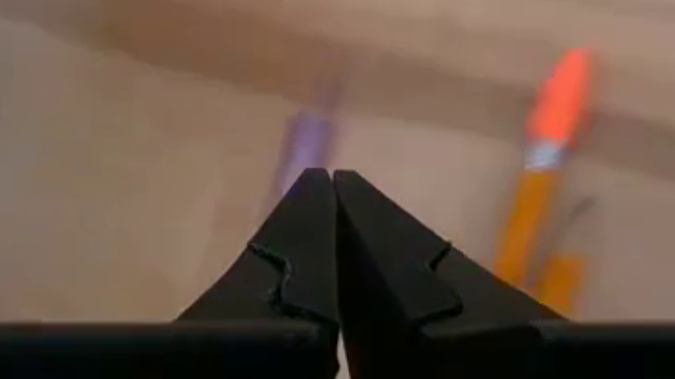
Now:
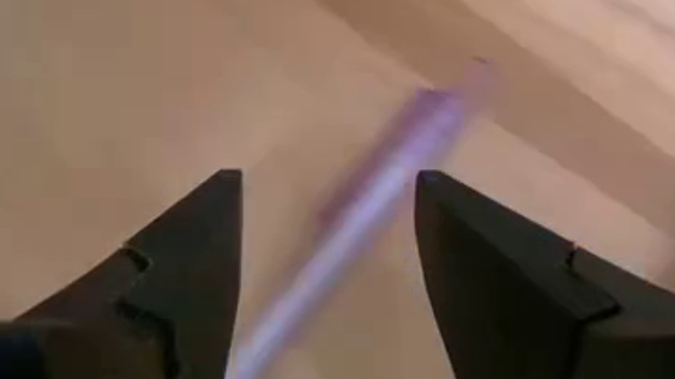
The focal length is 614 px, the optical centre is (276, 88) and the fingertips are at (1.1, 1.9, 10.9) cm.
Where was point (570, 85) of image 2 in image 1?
[397, 56]
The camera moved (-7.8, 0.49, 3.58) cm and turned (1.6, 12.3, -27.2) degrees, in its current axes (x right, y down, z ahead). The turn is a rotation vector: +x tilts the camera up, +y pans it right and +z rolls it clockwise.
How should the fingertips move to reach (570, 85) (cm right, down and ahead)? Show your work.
In image 1: (397, 56)
Lens distortion: small
Corrected for the turn = (397, 56) rotated by (-1.6, -12.3, 27.2) degrees = (266, 100)
Disparity in x = 266 − 570 = -304 px
Pixels from centre = 266 − 276 = -10 px
Depth = (focal length × move right − pixels from centre × move ahead) ÷ disparity = (614 × (-7.8) − (-10) × 3.58) ÷ (-304) = (-4789.2 − (-35.8)) ÷ (-304) = -4753.4 ÷ (-304) = 15.6 cm
Right of the camera = (x − centre x) × depth ÷ focal length = (570 − 276) × 15.6 ÷ 614 = 7.5 cm
Down from the camera = (y − centre y) × depth ÷ focal length = (85 − 88) × 15.6 ÷ 614 = -0.1 cm
Offset = (right, down, depth) − fingertips = (7.5, -0.1, 15.6) − (1.1, 1.9, 10.9) = (6.4, -2.0, 4.7) cm
Between the fingers? no
